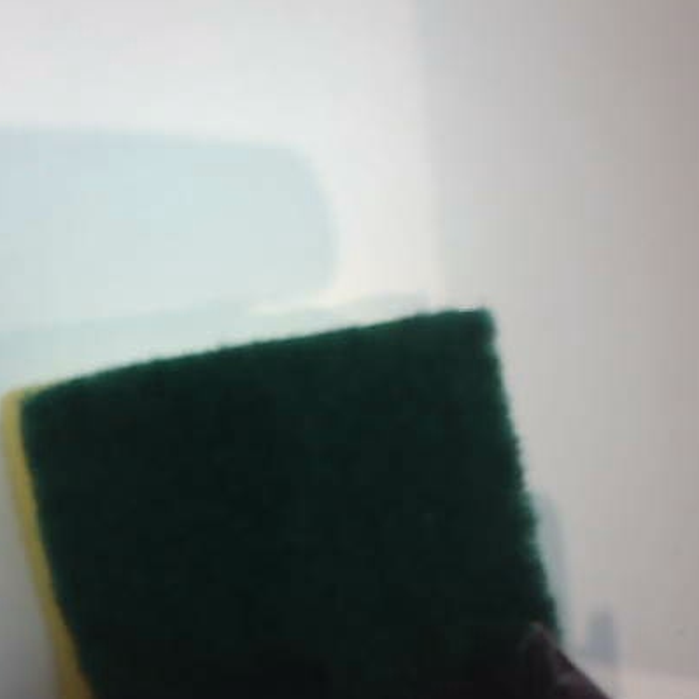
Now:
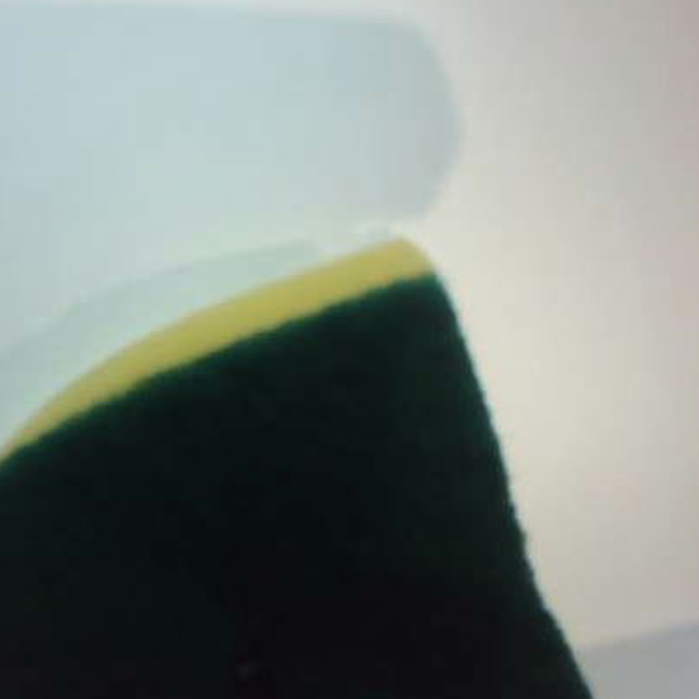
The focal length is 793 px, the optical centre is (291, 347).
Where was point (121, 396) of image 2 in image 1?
moved
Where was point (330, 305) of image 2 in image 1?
moved
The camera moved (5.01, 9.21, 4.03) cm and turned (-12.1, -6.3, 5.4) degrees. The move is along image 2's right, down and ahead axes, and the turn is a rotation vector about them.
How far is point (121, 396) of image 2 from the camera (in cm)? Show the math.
In image 1: it moved, so can't triangulate
Depth ≈ 8.0 cm
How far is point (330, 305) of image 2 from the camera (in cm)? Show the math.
In image 1: it moved, so can't triangulate
Depth ≈ 8.6 cm
